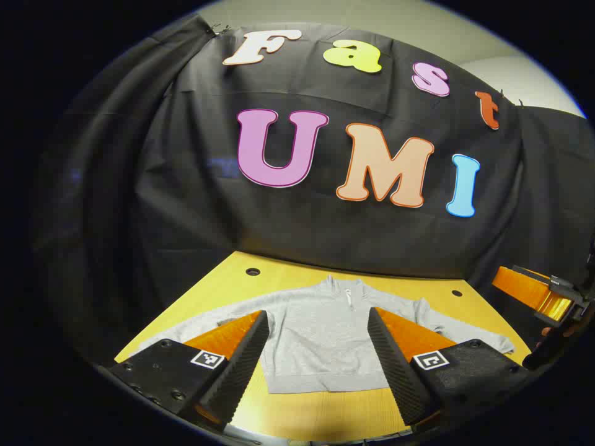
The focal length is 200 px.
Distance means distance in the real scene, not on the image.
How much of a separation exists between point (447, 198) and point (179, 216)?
1.035 m

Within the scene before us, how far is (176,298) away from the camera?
748 mm

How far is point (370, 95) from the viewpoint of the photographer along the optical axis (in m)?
0.516

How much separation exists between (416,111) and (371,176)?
346 millimetres

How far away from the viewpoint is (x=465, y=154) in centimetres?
50.9

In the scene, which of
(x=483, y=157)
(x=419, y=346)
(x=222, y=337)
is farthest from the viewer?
(x=483, y=157)

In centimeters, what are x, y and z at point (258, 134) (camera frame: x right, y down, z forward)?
(-14.3, -34.3, 61.3)

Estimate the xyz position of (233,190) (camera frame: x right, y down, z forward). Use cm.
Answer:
(-24.0, -13.6, 70.1)

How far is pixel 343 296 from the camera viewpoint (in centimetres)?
57.7

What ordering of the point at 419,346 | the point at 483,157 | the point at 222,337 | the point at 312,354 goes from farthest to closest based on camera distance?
the point at 483,157 > the point at 312,354 > the point at 222,337 > the point at 419,346

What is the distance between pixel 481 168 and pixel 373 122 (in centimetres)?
49.3

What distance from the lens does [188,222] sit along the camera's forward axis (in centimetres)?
71.4

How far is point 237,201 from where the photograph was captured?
0.717m

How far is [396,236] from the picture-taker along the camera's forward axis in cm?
65.9

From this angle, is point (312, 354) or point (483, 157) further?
point (483, 157)

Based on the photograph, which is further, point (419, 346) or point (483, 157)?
point (483, 157)

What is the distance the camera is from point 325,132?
0.582 m

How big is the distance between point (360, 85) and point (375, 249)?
69.4cm

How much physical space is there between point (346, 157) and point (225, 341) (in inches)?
25.03

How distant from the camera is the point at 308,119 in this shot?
0.565 m

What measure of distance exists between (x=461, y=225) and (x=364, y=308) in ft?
1.752

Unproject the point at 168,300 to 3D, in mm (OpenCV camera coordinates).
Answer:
(-634, 408, 740)
